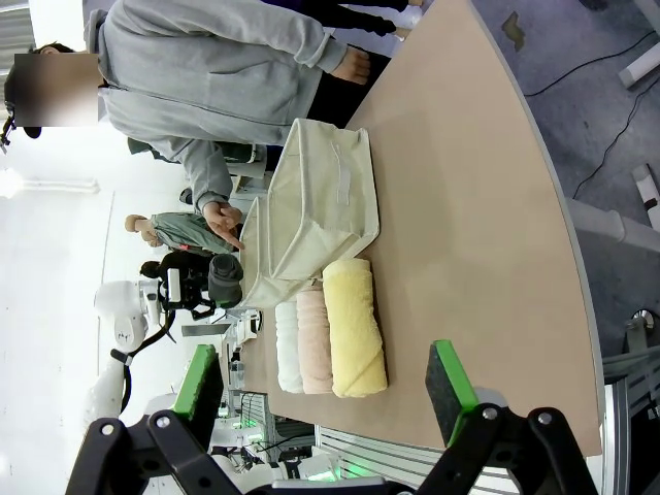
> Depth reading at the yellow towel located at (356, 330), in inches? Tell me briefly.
About 21.4 in from the camera.
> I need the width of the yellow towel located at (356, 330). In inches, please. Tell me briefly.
Approximately 3.0 in.
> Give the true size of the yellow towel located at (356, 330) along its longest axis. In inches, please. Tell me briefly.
Roughly 8.4 in at its longest.
